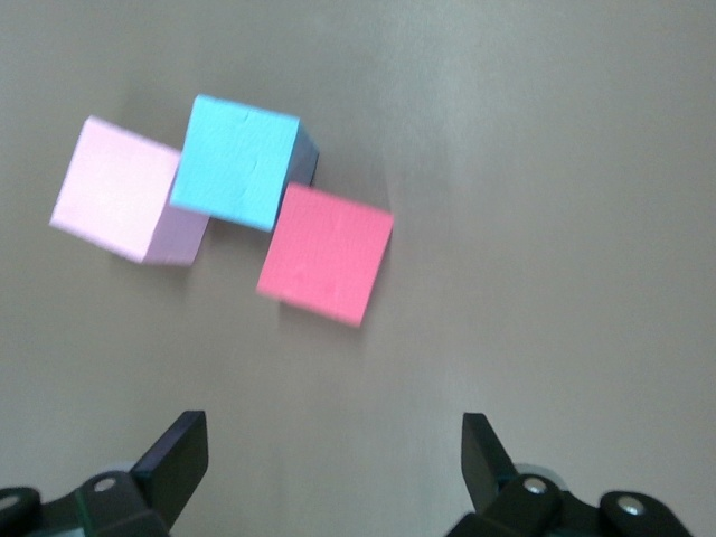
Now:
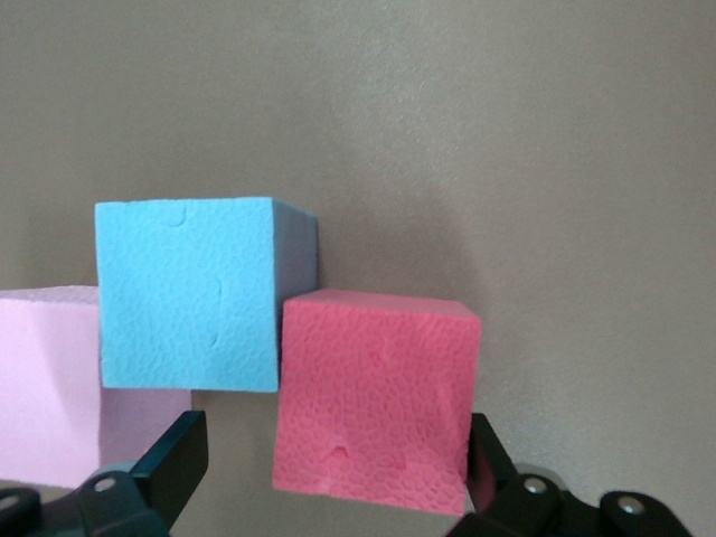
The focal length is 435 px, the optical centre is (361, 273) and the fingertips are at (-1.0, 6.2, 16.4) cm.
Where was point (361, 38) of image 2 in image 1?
[378, 46]
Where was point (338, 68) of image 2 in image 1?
[358, 60]
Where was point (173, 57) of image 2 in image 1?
[255, 20]
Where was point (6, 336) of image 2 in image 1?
[120, 155]
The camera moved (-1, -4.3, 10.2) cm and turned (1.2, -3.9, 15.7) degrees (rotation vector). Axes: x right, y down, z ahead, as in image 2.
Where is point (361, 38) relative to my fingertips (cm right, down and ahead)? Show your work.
Match in image 1: (378, 46)
Lens distortion: small
Without the rotation = (378, 46) rotated by (-1.2, 3.9, -15.7) degrees = (347, 57)
Shift in y = 57 - 38 = 19 px
Pixels from centre = 57 - 273 = -216 px
Depth = (focal length * move down - pixels from centre * move ahead) / shift = (435 * (-4.3) - (-216) * 10.2) / 19 = (-1870.5 - (-2203.2)) / 19 = 332.7 / 19 = 17.5 cm
Right of the camera = (x - centre x) * depth / focal length = (361 - 361) * 17.5 / 435 = 0.0 cm
Down from the camera = (y - centre y) * depth / focal length = (38 - 273) * 17.5 / 435 = -9.5 cm
Offset = (right, down, depth) - fingertips = (0.0, -9.5, 17.5) - (-1.0, 6.2, 16.4) = (1.0, -15.7, 1.1) cm
If I closed now, would that point be between the fingertips? no
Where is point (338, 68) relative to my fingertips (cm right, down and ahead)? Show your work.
Match in image 1: (358, 60)
Lens distortion: small
Without the rotation = (358, 60) rotated by (-1.2, 3.9, -15.7) degrees = (332, 76)
Shift in y = 76 - 68 = 8 px, too small to triangulate
Depth by eye ≈ 18.5 cm
Right of the camera = (x - centre x) * depth / focal length = (338 - 361) * 18.5 / 435 = -1.0 cm
Down from the camera = (y - centre y) * depth / focal length = (68 - 273) * 18.5 / 435 = -8.7 cm
Offset = (right, down, depth) - fingertips = (-1.0, -8.7, 18.5) - (-1.0, 6.2, 16.4) = (0.0, -14.9, 2.1) cm
If I closed now, would that point be between the fingertips? no
